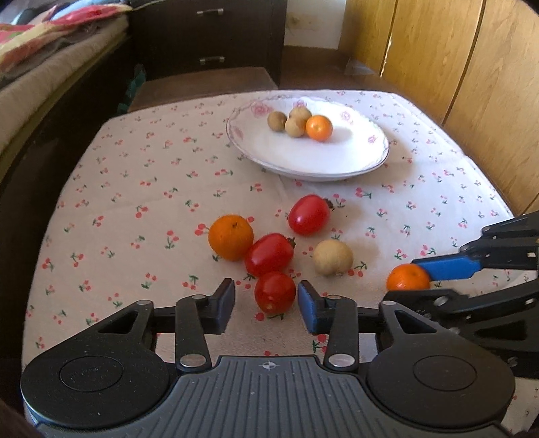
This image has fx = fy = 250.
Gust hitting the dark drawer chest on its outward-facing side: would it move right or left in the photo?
right
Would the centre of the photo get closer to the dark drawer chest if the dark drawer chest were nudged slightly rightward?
yes
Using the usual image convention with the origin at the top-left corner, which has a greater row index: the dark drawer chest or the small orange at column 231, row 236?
the small orange
